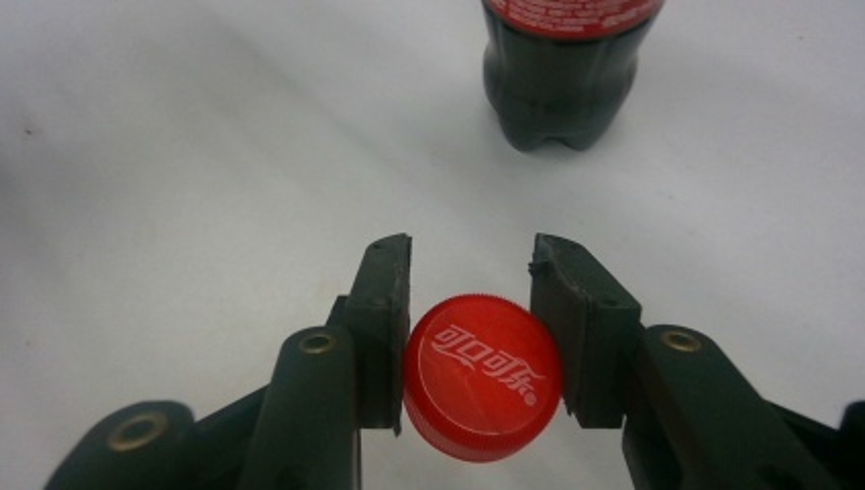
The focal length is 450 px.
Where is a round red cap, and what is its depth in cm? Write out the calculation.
Pixel: (482, 368)
Edge pixels: (482, 295), (482, 460)
Apparent span = 460 - 295 = 165 px
Physical span ≈ 2.6 cm
Distance from the camera = focal length × physical span / apparent span = 450 × 2.6 / 165 = 7.1 cm
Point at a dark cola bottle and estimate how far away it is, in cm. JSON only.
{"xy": [560, 56], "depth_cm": 14.7}
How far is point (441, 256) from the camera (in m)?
0.184
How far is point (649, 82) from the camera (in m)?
0.210
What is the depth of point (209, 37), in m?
0.267
